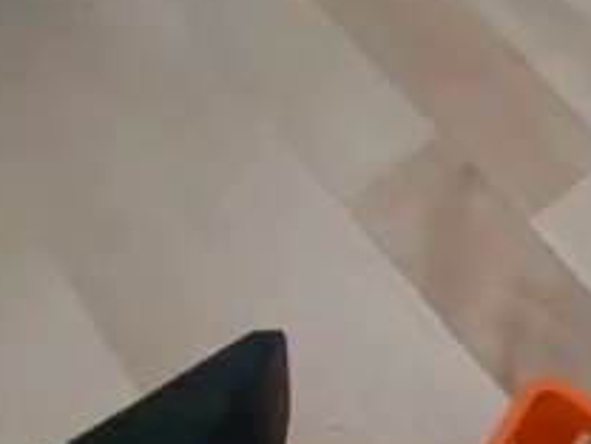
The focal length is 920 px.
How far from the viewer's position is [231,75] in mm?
365

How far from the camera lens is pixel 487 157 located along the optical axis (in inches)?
13.30

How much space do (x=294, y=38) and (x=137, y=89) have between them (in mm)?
63

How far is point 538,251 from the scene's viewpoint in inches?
12.58

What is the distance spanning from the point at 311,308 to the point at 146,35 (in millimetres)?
135

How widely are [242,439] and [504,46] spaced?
0.980ft

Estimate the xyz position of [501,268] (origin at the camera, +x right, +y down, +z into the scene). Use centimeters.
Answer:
(7.3, 1.6, 31.8)

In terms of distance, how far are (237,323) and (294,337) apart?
20 millimetres

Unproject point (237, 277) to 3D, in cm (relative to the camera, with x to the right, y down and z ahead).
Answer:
(-1.9, 1.9, 32.7)

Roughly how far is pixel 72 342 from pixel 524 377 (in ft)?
0.496

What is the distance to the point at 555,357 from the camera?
0.302m

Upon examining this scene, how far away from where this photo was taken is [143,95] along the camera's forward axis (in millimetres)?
365

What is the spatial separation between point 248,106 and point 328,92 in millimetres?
31

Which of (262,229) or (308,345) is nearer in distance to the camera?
(308,345)

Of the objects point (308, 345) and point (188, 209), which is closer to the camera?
point (308, 345)

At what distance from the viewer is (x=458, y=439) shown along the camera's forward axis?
29.4 cm

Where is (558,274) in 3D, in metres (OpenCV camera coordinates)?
(0.092, 0.018, 0.315)

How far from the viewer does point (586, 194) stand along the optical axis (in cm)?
32.7

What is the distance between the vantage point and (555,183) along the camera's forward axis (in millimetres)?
331

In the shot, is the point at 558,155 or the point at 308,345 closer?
the point at 308,345

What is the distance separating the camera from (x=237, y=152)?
35.0cm
